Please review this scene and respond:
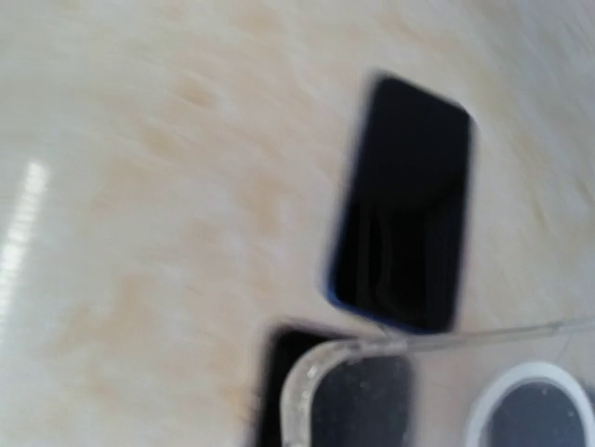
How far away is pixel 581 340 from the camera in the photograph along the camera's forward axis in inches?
10.08

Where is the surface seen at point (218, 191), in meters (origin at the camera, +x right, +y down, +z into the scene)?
(-0.036, -0.016, 0.226)

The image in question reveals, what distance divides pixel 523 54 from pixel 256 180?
26.0 centimetres

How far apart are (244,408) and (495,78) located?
0.280 meters

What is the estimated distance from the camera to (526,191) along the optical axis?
28.7cm

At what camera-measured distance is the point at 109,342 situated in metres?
0.186

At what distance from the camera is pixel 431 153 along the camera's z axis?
0.266m

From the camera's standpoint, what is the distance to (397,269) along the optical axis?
9.07 inches

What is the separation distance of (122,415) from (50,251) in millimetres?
76

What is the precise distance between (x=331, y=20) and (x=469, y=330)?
208 millimetres

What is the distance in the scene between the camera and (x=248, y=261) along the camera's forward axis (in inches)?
8.55

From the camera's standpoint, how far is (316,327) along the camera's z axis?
8.41 inches

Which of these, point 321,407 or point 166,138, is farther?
point 166,138

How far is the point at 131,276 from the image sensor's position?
0.199 m

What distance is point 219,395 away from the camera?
19.1 centimetres

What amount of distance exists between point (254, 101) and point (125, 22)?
3.48 inches

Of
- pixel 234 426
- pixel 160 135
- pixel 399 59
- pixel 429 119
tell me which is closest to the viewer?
pixel 234 426

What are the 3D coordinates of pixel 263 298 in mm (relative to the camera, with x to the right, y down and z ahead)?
(-13, 34, 213)

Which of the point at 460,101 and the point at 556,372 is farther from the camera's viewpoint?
the point at 460,101

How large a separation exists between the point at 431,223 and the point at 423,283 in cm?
3.5

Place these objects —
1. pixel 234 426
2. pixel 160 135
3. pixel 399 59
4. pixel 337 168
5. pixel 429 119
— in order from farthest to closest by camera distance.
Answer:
pixel 399 59
pixel 429 119
pixel 337 168
pixel 160 135
pixel 234 426

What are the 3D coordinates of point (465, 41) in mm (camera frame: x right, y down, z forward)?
(129, -136, 329)

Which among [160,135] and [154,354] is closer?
[154,354]
